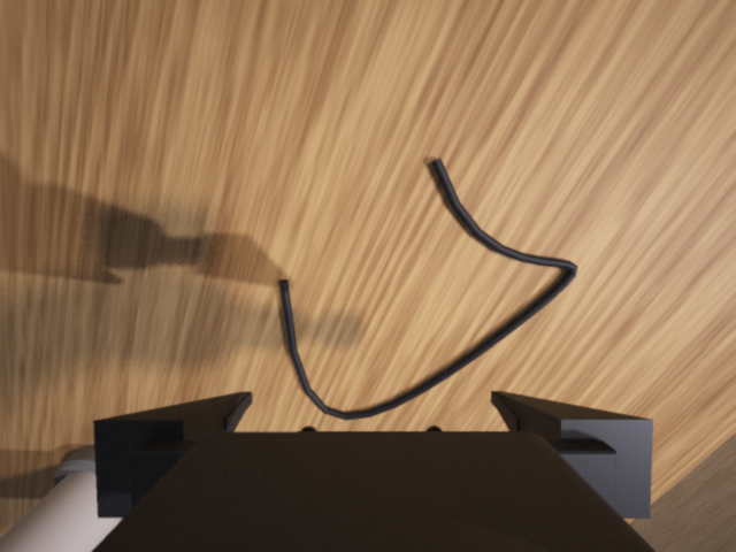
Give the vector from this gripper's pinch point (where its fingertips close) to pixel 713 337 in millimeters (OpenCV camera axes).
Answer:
(246, -10, 82)

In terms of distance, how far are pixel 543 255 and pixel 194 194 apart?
9.61 inches

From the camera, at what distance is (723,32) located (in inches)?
6.32

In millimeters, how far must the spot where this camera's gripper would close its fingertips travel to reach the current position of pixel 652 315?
218

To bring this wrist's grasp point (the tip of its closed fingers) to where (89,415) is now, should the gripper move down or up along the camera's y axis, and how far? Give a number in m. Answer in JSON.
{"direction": "down", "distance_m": 0.080}

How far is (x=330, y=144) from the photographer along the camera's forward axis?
194 mm

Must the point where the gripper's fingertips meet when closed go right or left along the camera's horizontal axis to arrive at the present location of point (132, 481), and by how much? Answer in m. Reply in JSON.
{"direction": "left", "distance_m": 0.065}

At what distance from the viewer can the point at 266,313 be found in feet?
0.783

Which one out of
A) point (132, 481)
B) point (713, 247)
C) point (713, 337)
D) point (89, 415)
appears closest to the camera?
point (132, 481)

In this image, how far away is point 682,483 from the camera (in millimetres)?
1462

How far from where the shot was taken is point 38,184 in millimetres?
217

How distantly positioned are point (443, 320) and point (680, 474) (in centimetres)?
25.4

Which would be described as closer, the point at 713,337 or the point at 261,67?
the point at 261,67

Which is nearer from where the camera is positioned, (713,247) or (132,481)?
(132,481)

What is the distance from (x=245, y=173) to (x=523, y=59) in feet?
0.594

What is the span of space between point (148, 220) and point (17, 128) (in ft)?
0.325

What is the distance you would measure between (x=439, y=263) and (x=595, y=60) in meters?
0.142

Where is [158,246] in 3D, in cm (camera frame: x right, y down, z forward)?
(-15.7, -2.2, 22.6)

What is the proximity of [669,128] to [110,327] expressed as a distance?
420 millimetres

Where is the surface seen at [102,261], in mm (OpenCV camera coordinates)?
(-205, -11, 234)

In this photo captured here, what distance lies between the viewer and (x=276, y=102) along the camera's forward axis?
0.188 metres

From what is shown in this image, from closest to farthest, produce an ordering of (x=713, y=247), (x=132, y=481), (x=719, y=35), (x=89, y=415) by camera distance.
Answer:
(x=132, y=481) → (x=719, y=35) → (x=713, y=247) → (x=89, y=415)

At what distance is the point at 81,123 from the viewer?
0.659 feet

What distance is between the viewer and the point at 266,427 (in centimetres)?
27.9

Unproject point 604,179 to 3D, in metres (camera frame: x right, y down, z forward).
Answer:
(0.147, -0.060, 0.188)

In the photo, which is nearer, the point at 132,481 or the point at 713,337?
the point at 132,481

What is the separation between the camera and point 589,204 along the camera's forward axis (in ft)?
0.636
